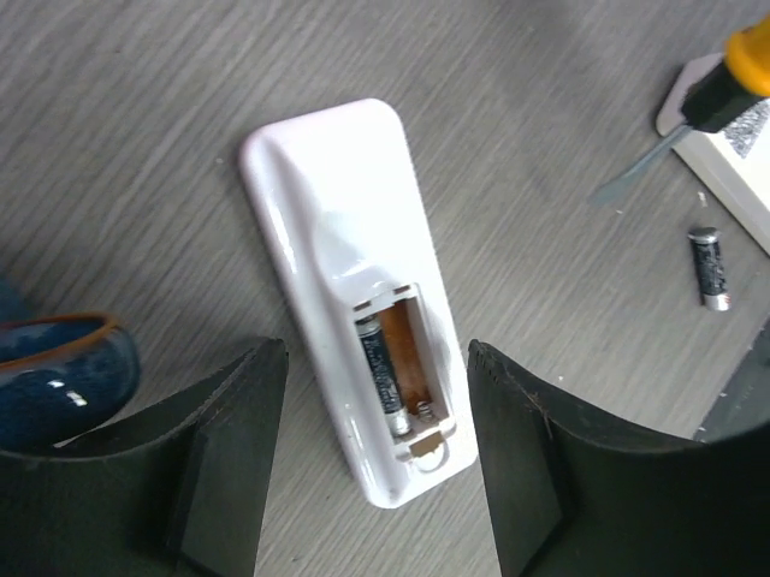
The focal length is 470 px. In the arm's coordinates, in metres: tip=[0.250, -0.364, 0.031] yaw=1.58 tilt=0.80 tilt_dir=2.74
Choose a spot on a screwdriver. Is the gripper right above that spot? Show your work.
Screwdriver: at (736, 84)
Where the gripper would land: (375, 348)
Offset right in the picture ≈ 0.065 m
Offset up in the picture ≈ 0.070 m
Picture right, in the arm's axes = (cos(yaw), sin(yaw)) = (cos(1.58), sin(1.58)) = (-0.009, 1.000)
Picture up, in the arm's axes = (-sin(yaw), cos(yaw)) = (-1.000, -0.009)
Move = offset right × picture right + offset up × picture up = 0.065 × (-0.009, 1.000) + 0.070 × (-1.000, -0.009) = (-0.071, 0.064) m
Goal = tip + move = (0.250, -0.364) + (-0.071, 0.064) = (0.179, -0.300) m
Distance to move = √((-0.071)² + 0.064²) = 0.096 m
Lined up (within 0.02 m)? 0.096 ≥ 0.02, so no
